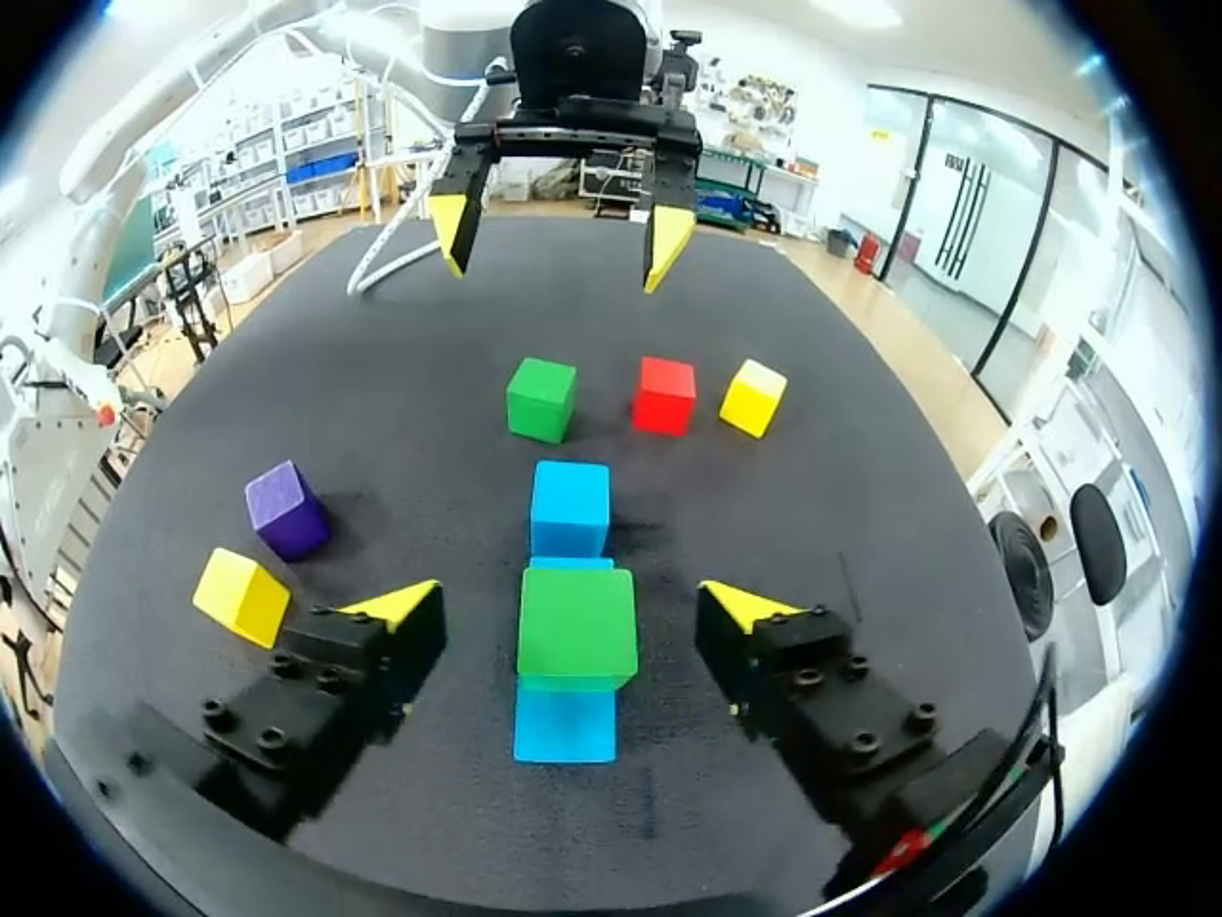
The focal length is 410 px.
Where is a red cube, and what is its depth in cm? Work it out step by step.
Location: (663, 402)
Opposite edges: (658, 432), (673, 361)
Size in pixels = sqrt((673 - 658)^2 + (432 - 361)^2) = 73 px
Actual size: about 4.1 cm
Depth = focal length * actual size / size in pixels = 410 * 4.1 / 73 = 23.0 cm
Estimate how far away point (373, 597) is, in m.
0.147
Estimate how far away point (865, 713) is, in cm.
4.5
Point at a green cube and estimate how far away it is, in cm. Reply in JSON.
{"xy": [579, 612], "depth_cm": 9.6}
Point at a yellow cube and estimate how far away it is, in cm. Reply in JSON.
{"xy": [757, 386], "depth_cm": 21.9}
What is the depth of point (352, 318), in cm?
29.6
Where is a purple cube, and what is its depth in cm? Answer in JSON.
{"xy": [287, 514], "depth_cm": 13.6}
